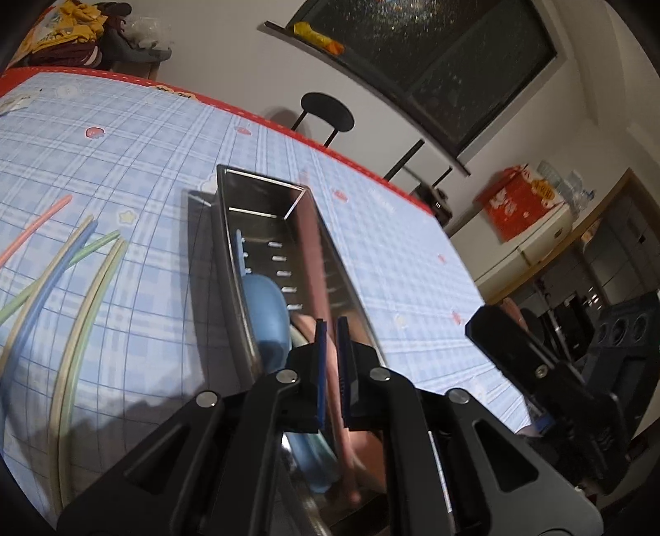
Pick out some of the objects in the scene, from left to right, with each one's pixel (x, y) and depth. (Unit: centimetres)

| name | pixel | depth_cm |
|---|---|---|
| metal utensil tray | [254, 224] | 22.7 |
| black stool | [325, 106] | 88.2 |
| red bag | [519, 197] | 138.0 |

